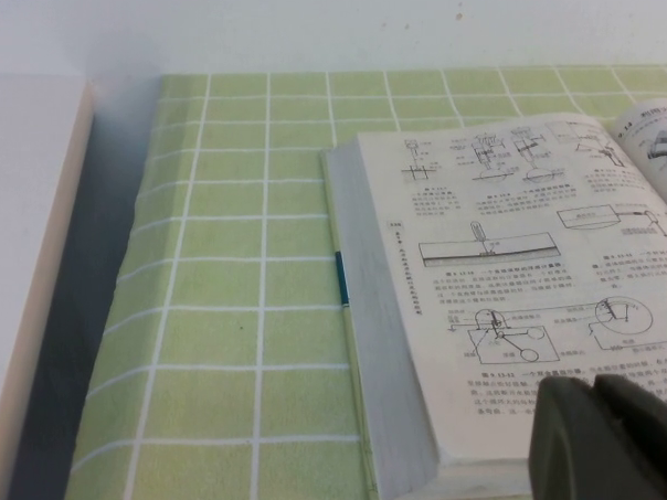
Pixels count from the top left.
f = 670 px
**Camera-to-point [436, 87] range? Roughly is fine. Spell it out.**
Five hundred forty-nine millimetres

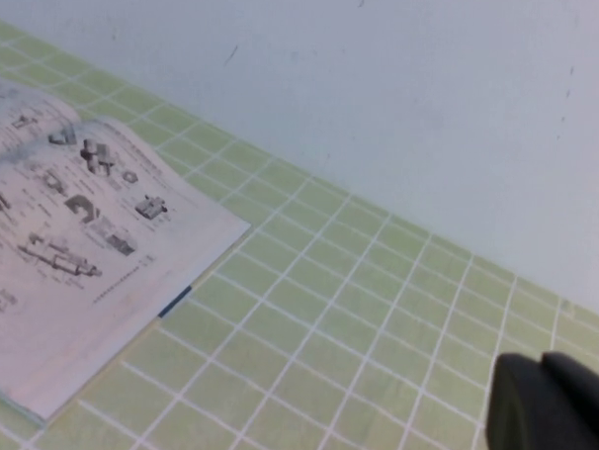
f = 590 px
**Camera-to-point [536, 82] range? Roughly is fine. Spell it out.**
Four hundred eighty-three millimetres

